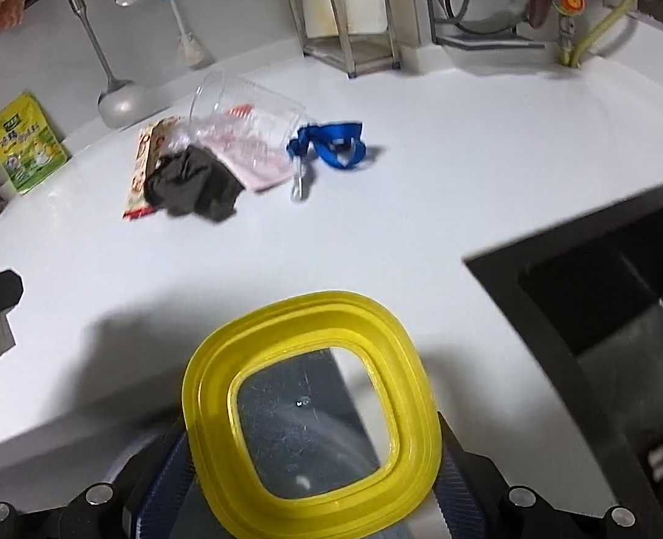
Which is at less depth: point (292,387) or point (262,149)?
Point (292,387)
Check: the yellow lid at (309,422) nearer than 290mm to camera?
Yep
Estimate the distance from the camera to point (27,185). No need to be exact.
533mm
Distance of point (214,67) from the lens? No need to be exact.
594mm
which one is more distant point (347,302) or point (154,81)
Point (154,81)
